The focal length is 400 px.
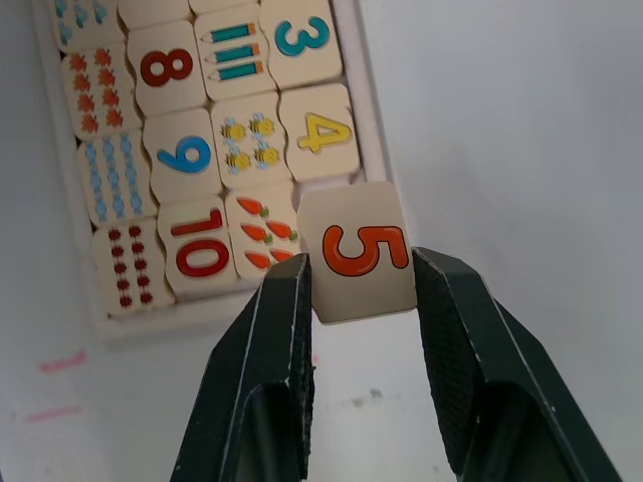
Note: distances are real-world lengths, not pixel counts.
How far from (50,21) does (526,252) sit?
8.39 inches

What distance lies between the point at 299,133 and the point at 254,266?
0.181ft

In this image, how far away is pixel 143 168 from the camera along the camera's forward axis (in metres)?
0.16

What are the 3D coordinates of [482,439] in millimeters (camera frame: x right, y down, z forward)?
(27, 33, 64)

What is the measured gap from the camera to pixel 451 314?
0.07 meters

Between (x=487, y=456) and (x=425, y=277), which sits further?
(x=425, y=277)

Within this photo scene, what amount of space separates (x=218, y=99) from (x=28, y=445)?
0.16 metres

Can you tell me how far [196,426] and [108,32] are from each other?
0.535ft

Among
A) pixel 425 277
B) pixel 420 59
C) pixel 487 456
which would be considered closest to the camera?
pixel 487 456

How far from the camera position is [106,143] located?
0.16m

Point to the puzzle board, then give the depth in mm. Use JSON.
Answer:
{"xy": [358, 121], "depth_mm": 155}

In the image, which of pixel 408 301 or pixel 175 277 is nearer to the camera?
pixel 408 301

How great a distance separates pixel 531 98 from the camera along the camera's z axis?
0.505 ft

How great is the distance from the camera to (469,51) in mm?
154

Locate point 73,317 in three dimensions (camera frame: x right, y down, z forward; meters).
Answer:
(-0.102, 0.031, 0.161)

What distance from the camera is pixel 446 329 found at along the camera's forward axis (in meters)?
0.07

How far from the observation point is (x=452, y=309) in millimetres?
71

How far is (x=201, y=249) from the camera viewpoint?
15.5 cm
